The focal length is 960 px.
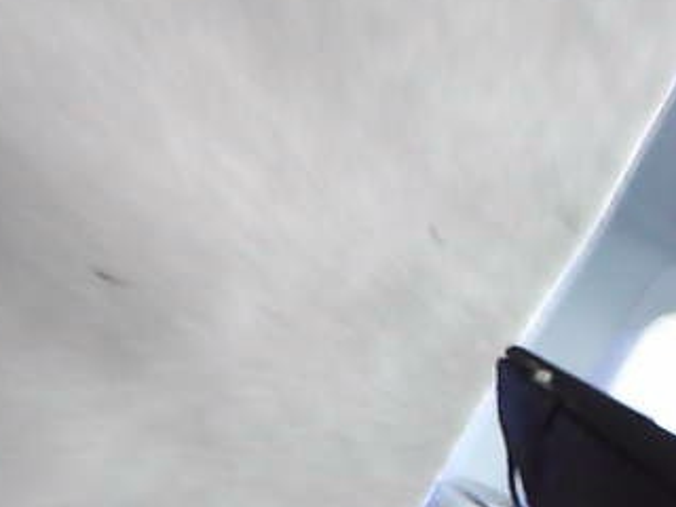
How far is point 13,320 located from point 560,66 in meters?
0.245

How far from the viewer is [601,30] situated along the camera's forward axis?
1.385ft

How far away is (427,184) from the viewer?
36.5 centimetres

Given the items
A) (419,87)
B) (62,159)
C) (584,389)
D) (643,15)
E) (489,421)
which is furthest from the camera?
(643,15)

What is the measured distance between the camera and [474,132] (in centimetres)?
38.1

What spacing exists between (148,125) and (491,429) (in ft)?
0.518

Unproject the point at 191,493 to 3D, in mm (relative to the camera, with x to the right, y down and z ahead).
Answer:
(-45, 74, 299)

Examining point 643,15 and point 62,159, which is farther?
point 643,15

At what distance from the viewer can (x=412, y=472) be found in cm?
32.9

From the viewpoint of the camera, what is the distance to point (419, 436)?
13.14 inches

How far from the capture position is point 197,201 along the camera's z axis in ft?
1.072

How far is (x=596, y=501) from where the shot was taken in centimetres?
11.1

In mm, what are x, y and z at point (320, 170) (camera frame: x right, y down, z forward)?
(-6, -30, 349)

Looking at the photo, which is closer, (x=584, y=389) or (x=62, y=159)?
(x=584, y=389)

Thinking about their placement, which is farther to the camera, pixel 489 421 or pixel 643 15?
pixel 643 15

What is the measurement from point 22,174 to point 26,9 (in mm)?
62

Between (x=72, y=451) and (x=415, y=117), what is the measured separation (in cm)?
17.8

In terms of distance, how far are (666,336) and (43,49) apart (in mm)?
259

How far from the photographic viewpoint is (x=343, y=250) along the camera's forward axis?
0.343 m

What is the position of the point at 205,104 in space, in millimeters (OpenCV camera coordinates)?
(-47, -53, 339)

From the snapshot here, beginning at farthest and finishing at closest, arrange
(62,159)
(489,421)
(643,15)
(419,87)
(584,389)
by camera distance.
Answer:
(643,15) → (419,87) → (489,421) → (62,159) → (584,389)

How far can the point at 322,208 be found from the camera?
34.5 cm

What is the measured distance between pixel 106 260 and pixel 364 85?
12.4 cm
